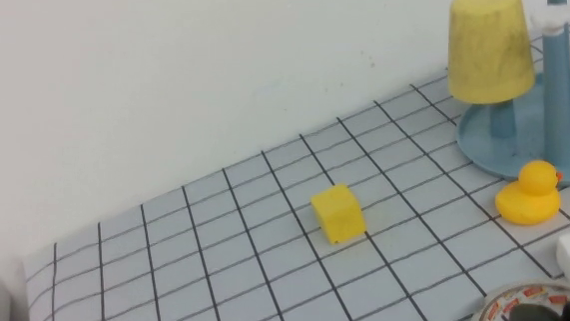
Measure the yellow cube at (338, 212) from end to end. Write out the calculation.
Actual size ~ 4.8 cm
Opposite edges: (328, 189), (350, 238)
Apparent size = sqrt((350 - 328)**2 + (238 - 189)**2) = 54 px
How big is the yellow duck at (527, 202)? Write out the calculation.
Actual size ~ 5.3 cm
Opposite edges: (510, 221), (557, 171)
Apparent size = sqrt((557 - 510)**2 + (221 - 171)**2) = 69 px
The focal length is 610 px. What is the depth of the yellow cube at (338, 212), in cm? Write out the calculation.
Depth = focal length * actual size / apparent size = 610 * 4.8 / 54 = 54.2 cm
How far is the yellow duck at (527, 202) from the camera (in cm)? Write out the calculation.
Depth = focal length * actual size / apparent size = 610 * 5.3 / 69 = 46.9 cm
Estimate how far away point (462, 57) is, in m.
0.54
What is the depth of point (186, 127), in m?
0.66
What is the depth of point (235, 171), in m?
0.68
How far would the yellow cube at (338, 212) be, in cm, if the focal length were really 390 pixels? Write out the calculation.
Depth = focal length * actual size / apparent size = 390 * 4.8 / 54 = 34.7 cm
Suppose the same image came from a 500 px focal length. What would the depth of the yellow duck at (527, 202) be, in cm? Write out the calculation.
Depth = focal length * actual size / apparent size = 500 * 5.3 / 69 = 38.4 cm
